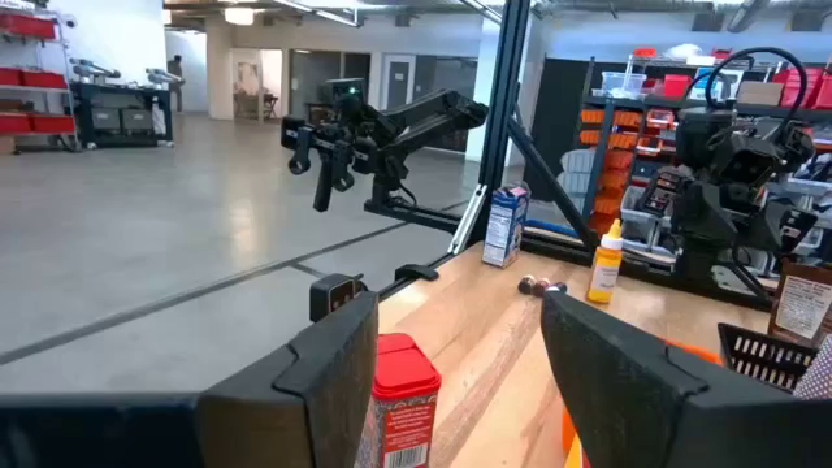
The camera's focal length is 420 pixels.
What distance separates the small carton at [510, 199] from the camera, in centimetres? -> 65.1 centimetres, roughly.
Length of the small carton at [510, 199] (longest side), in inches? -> About 5.1 inches.
